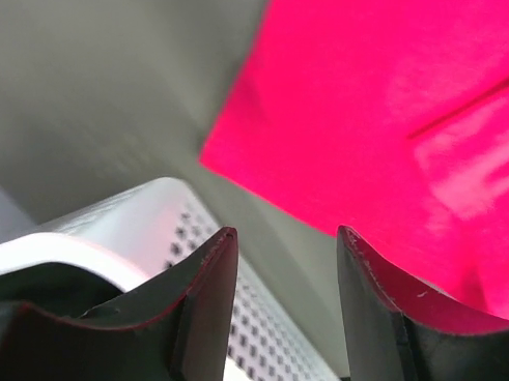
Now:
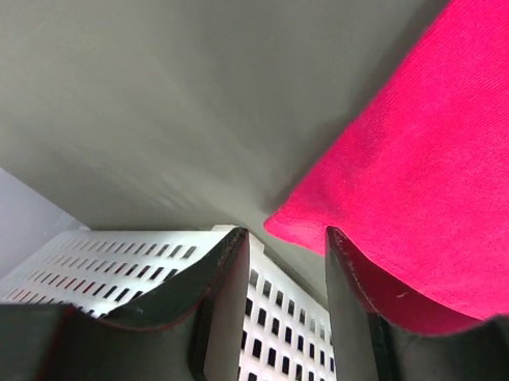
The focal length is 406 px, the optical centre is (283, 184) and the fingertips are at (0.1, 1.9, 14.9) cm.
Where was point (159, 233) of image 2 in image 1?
[103, 201]
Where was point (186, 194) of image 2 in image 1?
[140, 152]
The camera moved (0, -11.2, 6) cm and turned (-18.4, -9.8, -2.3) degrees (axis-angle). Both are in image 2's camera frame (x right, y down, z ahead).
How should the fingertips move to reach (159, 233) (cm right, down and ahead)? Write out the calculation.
Match in image 1: (103, 201)
Lens distortion: small
Corrected for the turn = (103, 201) rotated by (18.4, 9.8, 2.3) degrees = (178, 64)
Shift in y = 64 − 233 = -169 px
Pixels from centre = 64 − 184 = -120 px
Depth = (focal length × move down − pixels from centre × move ahead) ÷ shift = (406 × (-11.2) − (-120) × 6) ÷ (-169) = (-4547.2 − (-720)) ÷ (-169) = -3827.2 ÷ (-169) = 22.6 cm
Right of the camera = (x − centre x) × depth ÷ focal length = (159 − 283) × 22.6 ÷ 406 = -6.9 cm
Down from the camera = (y − centre y) × depth ÷ focal length = (233 − 184) × 22.6 ÷ 406 = 2.7 cm
Offset = (right, down, depth) − fingertips = (-6.9, 2.7, 22.6) − (0.1, 1.9, 14.9) = (-7.0, 0.8, 7.7) cm
Between the fingers? no
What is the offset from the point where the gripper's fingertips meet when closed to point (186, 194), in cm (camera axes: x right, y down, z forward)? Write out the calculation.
Match in image 1: (140, 152)
Lens distortion: small
Corrected for the turn = (140, 152) rotated by (18.4, 9.8, 2.3) degrees = (211, 12)
Shift in y = 12 − 194 = -182 px
Pixels from centre = 12 − 184 = -172 px
Depth = (focal length × move down − pixels from centre × move ahead) ÷ shift = (406 × (-11.2) − (-172) × 6) ÷ (-182) = (-4547.2 − (-1032)) ÷ (-182) = -3515.2 ÷ (-182) = 19.3 cm
Right of the camera = (x − centre x) × depth ÷ focal length = (186 − 283) × 19.3 ÷ 406 = -4.6 cm
Down from the camera = (y − centre y) × depth ÷ focal length = (194 − 184) × 19.3 ÷ 406 = 0.5 cm
Offset = (right, down, depth) − fingertips = (-4.6, 0.5, 19.3) − (0.1, 1.9, 14.9) = (-4.7, -1.4, 4.4) cm
Between the fingers? no
